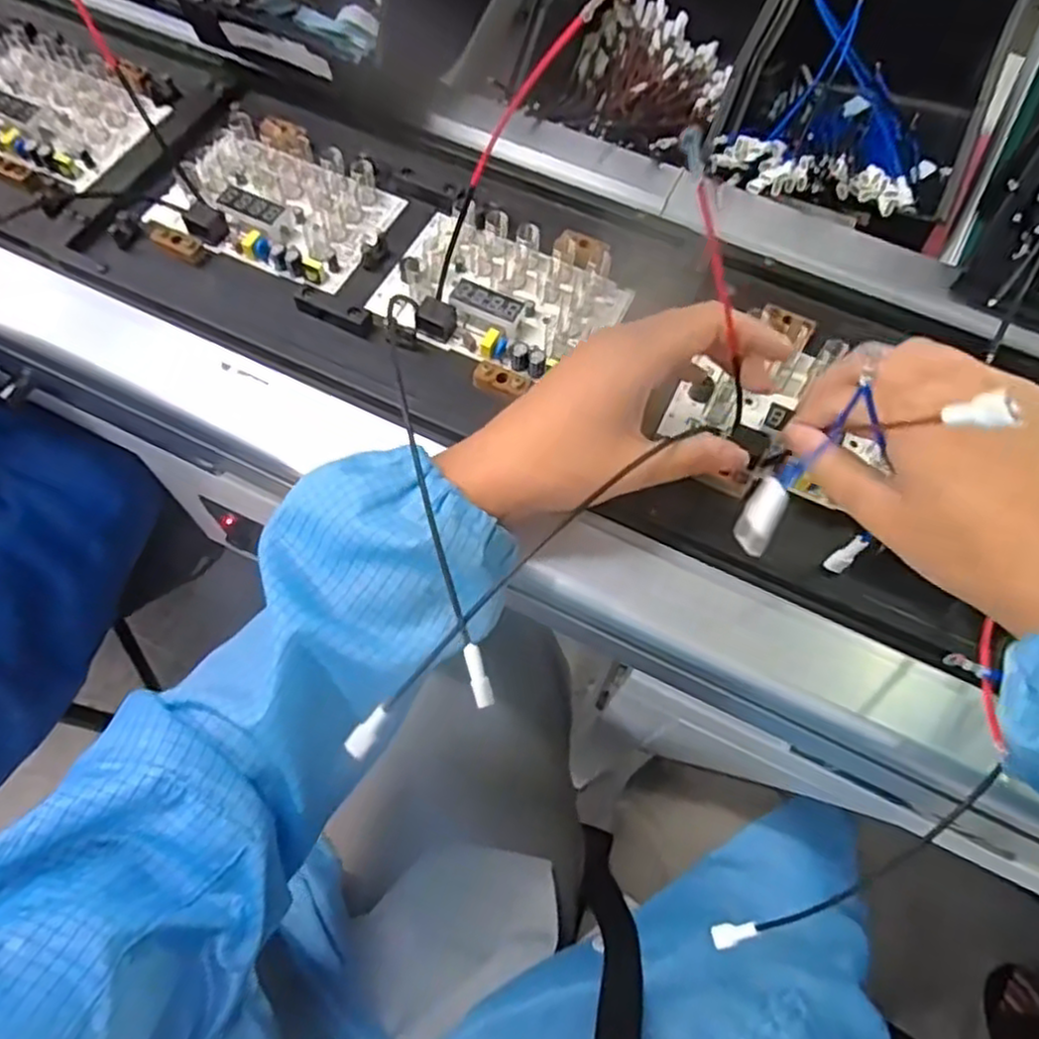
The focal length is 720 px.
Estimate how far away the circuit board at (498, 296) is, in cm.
41.2
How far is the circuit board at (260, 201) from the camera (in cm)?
43.6
